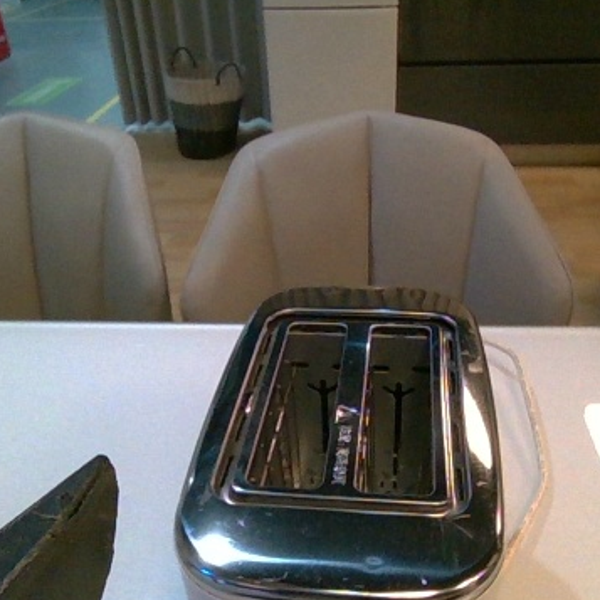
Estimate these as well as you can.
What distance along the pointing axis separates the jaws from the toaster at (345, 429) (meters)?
About 0.198 meters.
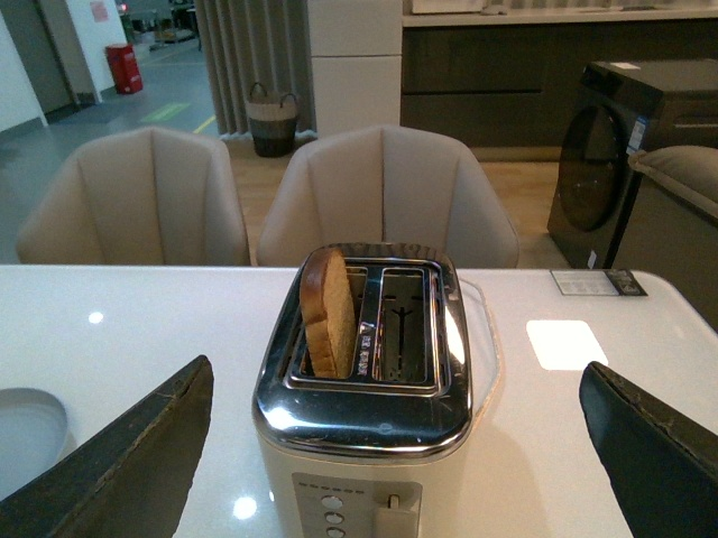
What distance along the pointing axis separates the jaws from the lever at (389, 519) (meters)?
About 0.090 meters.
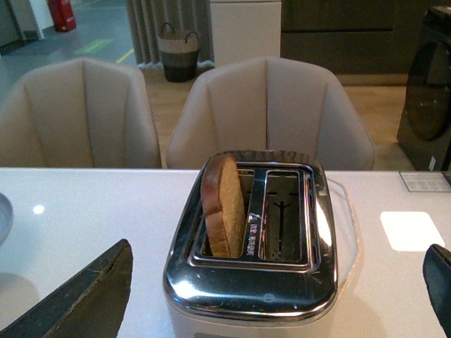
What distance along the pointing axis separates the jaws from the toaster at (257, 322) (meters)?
About 0.099 meters.
